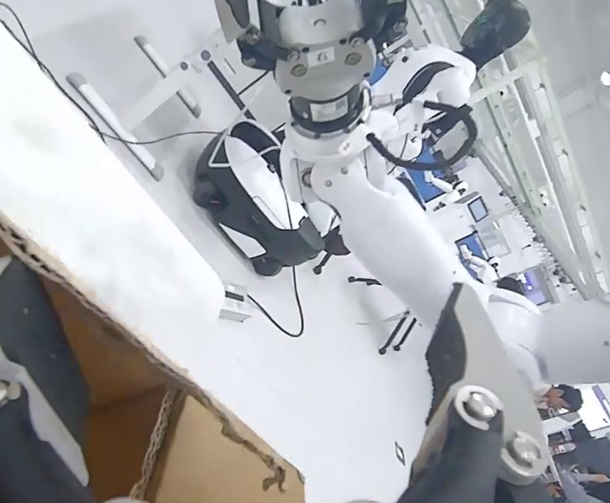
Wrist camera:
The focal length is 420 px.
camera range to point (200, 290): 56.3 cm
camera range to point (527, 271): 629.1 cm
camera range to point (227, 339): 157.4 cm
